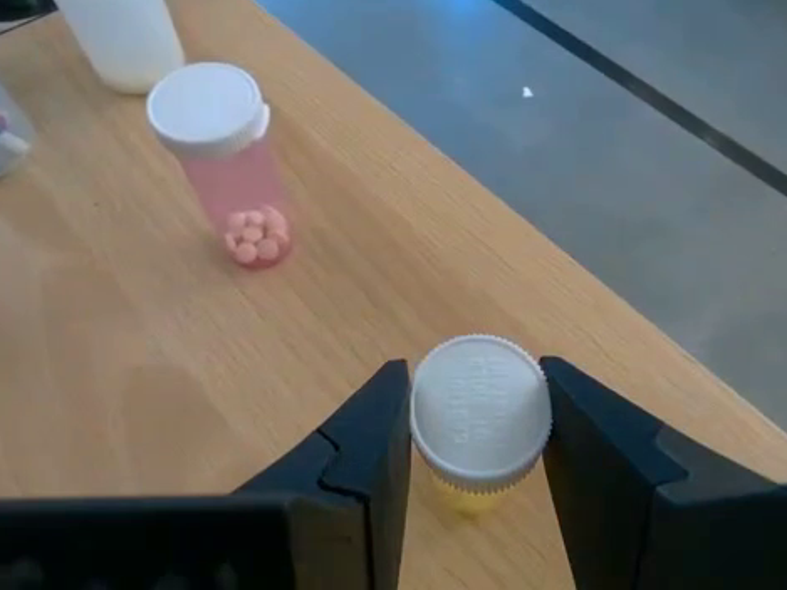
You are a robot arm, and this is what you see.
Check whether the width of the pale yellow bottle @ column 475, row 426 is under 10 millimeters.
no
The pink bottle @ column 235, row 163 or the shelf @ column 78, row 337, which one's closer?
pink bottle
How far back from the lens is the white bottle @ column 121, row 27 in mm?
186
